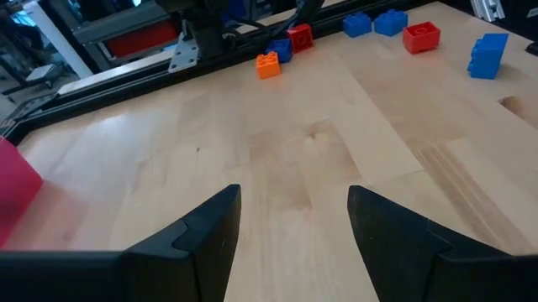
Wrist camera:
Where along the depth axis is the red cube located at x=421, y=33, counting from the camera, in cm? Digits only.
31.9
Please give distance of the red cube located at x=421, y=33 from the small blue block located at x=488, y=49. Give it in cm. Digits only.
8.5
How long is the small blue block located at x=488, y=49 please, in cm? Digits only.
4.3
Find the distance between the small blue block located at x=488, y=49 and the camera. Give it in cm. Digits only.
25.2
